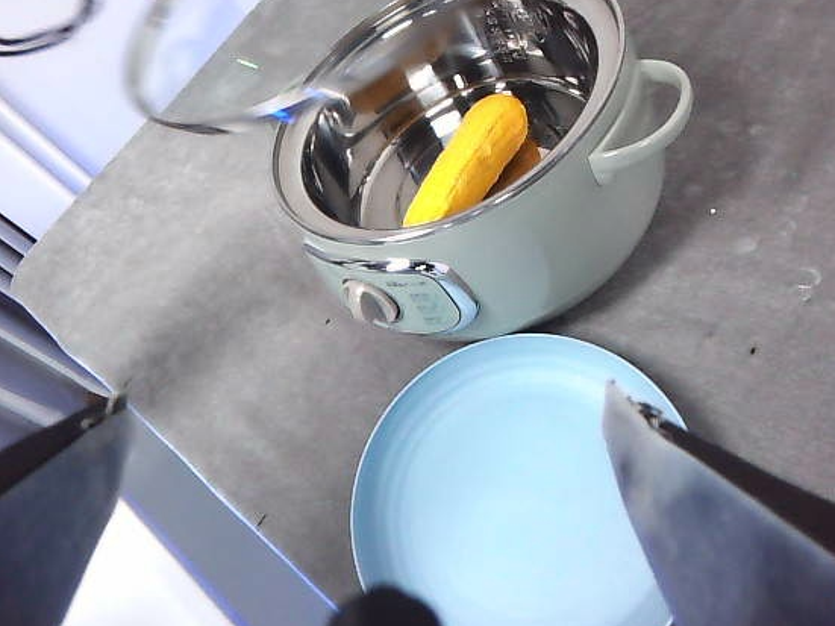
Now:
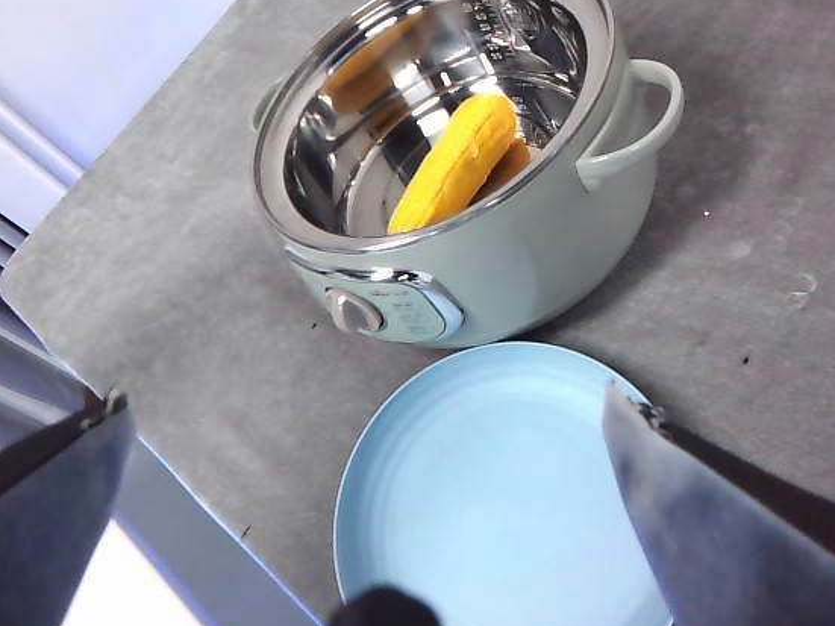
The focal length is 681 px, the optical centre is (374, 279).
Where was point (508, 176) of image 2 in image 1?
[520, 174]
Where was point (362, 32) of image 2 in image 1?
[379, 34]
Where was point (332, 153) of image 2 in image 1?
[348, 150]
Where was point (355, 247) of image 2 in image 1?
[372, 239]
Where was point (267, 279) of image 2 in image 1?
[280, 277]
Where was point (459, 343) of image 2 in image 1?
[473, 335]
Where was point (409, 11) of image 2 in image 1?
[425, 14]
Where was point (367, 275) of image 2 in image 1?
[384, 265]
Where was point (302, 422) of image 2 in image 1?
[316, 414]
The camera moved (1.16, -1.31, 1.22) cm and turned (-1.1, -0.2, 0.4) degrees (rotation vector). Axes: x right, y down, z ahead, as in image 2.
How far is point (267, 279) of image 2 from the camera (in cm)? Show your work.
In image 1: (280, 277)
Lens distortion: small
Corrected for the turn = (280, 277) rotated by (1.1, 0.2, -0.4) degrees = (282, 265)
Parallax in x = 282 - 267 = 15 px
Pixels from centre = 282 - 374 = -92 px
Depth = (focal length · move right - pixels from centre · move ahead) / parallax = (681 · 1.16 - (-92) · 1.22) / 15 = (789.96 - (-112.24)) / 15 = 902.2 / 15 = 60.1 cm
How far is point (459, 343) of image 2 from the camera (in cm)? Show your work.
In image 1: (473, 335)
Lens distortion: small
Corrected for the turn = (473, 335) rotated by (1.1, 0.2, -0.4) degrees = (476, 321)
Parallax in y = 321 - 343 = -22 px
Pixels from centre = 321 - 279 = 42 px
Depth = (focal length · move down - pixels from centre · move ahead) / parallax = (681 · (-1.31) - 42 · 1.22) / (-22) = (-892.11 - 51.24) / (-22) = -943.35 / (-22) = 42.9 cm
